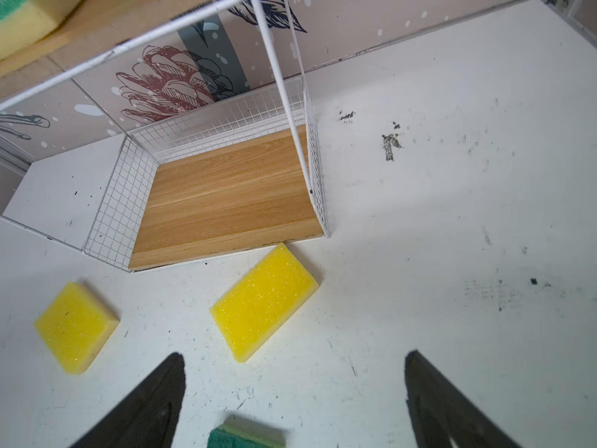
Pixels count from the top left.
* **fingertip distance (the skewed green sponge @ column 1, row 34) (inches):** 9
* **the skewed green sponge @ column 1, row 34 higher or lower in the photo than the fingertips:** higher
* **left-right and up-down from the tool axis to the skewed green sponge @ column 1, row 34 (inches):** left by 7, then up by 4
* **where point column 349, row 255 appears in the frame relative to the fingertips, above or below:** above
